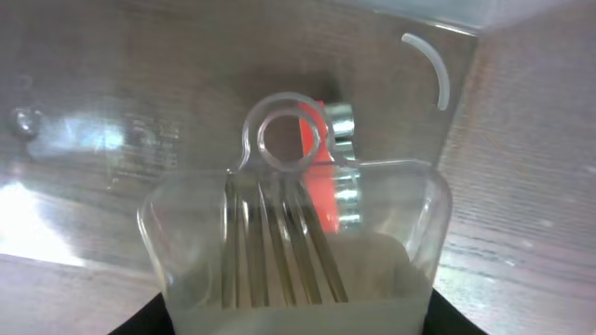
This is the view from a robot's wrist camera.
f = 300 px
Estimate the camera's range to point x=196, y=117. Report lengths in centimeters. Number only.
14.7
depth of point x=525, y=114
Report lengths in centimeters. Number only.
14.1
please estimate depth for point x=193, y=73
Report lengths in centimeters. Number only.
14.1
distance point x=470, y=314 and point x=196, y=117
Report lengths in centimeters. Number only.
18.9
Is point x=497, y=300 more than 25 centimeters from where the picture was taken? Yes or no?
No
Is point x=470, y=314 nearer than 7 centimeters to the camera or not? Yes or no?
No
